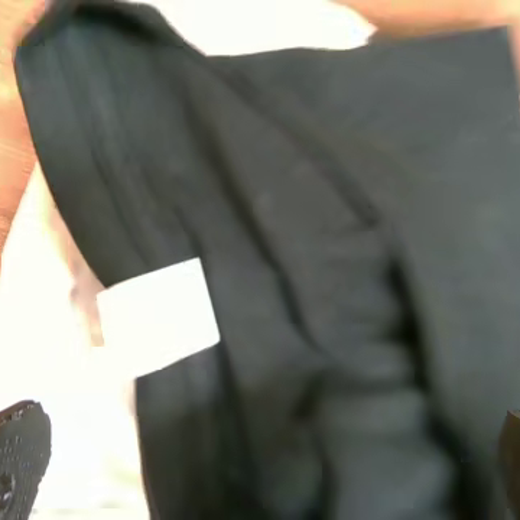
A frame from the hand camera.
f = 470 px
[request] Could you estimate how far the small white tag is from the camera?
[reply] 13.9 cm
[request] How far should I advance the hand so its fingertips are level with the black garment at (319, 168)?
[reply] 8.0 cm
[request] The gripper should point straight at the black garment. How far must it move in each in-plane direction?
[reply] right by 1.4 cm, up by 3.2 cm
